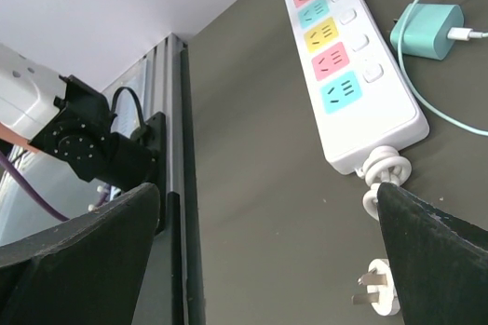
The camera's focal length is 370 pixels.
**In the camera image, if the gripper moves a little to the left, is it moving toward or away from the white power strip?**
Away from

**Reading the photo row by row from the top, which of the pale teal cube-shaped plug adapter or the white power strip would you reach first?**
The pale teal cube-shaped plug adapter

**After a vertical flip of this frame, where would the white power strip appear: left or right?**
Right

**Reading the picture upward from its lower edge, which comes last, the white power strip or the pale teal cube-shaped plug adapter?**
The pale teal cube-shaped plug adapter

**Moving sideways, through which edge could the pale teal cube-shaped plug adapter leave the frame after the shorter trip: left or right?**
Right

